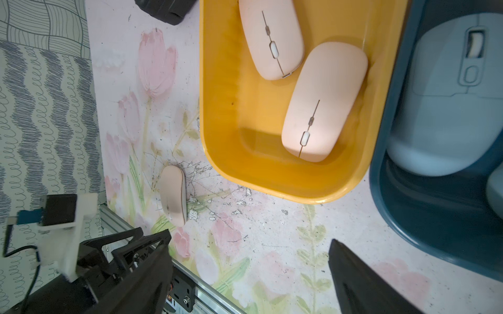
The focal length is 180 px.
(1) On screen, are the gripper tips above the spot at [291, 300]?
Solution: Yes
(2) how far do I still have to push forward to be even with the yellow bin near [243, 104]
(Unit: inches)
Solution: Roughly 6.9 inches
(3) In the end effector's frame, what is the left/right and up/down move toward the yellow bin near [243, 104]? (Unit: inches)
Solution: Left by 0.3 inches, up by 1.5 inches
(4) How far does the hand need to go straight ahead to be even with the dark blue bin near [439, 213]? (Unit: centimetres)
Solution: Roughly 5.2 centimetres
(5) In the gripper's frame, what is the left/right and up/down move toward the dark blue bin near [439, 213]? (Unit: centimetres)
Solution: Right by 16.1 centimetres, down by 2.1 centimetres
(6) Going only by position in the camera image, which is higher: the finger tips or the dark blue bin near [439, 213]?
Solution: The dark blue bin near [439, 213]
